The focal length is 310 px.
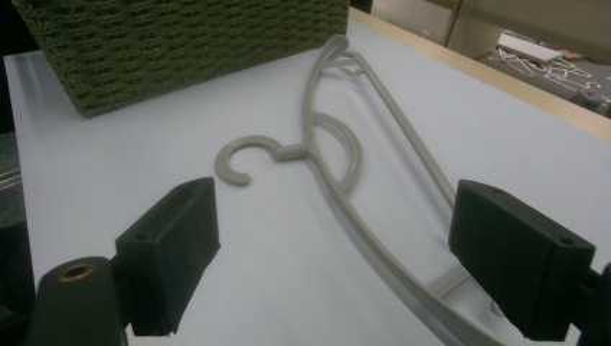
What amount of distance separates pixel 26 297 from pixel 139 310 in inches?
11.42

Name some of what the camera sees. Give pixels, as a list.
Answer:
- hanger (327, 137)

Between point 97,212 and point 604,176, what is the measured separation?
1.471ft

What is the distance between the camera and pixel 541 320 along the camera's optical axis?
68mm

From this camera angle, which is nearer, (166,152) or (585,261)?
(585,261)

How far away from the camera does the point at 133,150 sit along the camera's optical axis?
0.985ft

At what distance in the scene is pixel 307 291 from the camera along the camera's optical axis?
208 mm

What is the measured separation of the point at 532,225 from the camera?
0.230ft

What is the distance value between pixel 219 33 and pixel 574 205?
1.295 feet

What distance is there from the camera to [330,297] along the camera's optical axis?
0.205 m

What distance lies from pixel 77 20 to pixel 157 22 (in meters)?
0.069

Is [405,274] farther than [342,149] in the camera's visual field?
No

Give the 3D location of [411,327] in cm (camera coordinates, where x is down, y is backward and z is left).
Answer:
(9.6, -19.3, -6.6)

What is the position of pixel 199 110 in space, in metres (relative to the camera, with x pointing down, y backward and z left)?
(-0.070, -0.349, 0.118)

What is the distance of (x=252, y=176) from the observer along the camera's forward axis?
280 millimetres

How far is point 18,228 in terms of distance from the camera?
0.321 m

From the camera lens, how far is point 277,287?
20.9cm

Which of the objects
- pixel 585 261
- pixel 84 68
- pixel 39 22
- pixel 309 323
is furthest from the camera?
pixel 84 68
